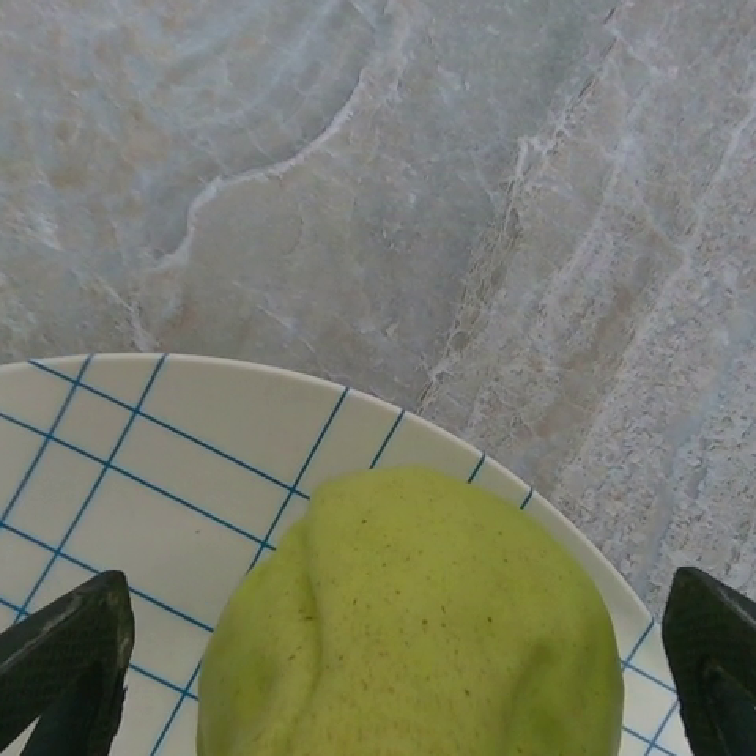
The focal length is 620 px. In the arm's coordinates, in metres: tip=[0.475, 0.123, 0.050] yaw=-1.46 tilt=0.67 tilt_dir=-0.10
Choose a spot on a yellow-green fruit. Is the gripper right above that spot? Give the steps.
Yellow-green fruit: at (413, 630)
Where the gripper would land: (400, 604)
Offset right in the image ~ -0.002 m
Offset up in the image ~ 0.000 m
Image right, in the arm's axes = (cos(yaw), sin(yaw)) = (cos(-1.46), sin(-1.46)) = (0.111, -0.994)
Image up, in the arm's axes = (-sin(yaw), cos(yaw)) = (0.994, 0.111)
Move = offset right * image right + offset up * image up = -0.002 * (0.111, -0.994) + 0.000 * (0.994, 0.111) = (0.000, 0.002) m
Target = tip + move = (0.475, 0.123) + (0.000, 0.002) = (0.475, 0.125) m
Length of the move = sqrt(0.000**2 + 0.002**2) = 0.002 m
Lined up (within 0.02 m)? 0.002 < 0.02, so yes
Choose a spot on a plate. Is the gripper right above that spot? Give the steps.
Plate: at (66, 457)
Where the gripper would land: (400, 604)
Offset right in the image ~ -0.062 m
Offset up in the image ~ 0.024 m
Image right, in the arm's axes = (cos(yaw), sin(yaw)) = (cos(-1.46), sin(-1.46)) = (0.111, -0.994)
Image up, in the arm's axes = (-sin(yaw), cos(yaw)) = (0.994, 0.111)
Move = offset right * image right + offset up * image up = -0.062 * (0.111, -0.994) + 0.024 * (0.994, 0.111) = (0.017, 0.064) m
Target = tip + move = (0.475, 0.123) + (0.017, 0.064) = (0.492, 0.187) m
Length of the move = sqrt(0.017**2 + 0.064**2) = 0.066 m
Lined up (within 0.02 m)? 0.066 >= 0.02, so no
